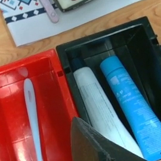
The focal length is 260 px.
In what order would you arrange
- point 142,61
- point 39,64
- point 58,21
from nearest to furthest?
point 39,64
point 142,61
point 58,21

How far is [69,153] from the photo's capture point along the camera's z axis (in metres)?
0.378

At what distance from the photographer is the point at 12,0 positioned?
40.2 cm

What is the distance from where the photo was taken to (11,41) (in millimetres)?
406

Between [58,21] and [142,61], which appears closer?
[142,61]

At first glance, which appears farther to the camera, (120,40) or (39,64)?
(120,40)

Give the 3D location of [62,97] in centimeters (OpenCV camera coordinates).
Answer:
(-2.4, 2.2, 32.4)

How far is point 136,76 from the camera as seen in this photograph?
0.403m

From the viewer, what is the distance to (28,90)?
0.378 metres

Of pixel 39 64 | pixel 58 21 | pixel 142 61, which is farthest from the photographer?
pixel 58 21

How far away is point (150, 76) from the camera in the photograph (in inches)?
14.47

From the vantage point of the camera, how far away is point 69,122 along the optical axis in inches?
12.74

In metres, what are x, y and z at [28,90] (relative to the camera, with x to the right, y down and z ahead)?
(-0.077, 0.015, 0.378)

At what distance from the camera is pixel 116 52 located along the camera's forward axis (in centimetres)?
40.6

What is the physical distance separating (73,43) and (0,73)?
9.9cm

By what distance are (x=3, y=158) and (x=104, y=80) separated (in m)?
0.182

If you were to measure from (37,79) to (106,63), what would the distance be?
10.5 cm

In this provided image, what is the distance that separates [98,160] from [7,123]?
0.310m

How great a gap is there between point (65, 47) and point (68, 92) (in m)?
0.056

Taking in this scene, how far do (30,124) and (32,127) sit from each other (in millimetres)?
29

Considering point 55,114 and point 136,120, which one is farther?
point 55,114

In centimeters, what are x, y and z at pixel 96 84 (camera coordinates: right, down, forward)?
(2.0, 0.6, 36.4)

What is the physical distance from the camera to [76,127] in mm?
135
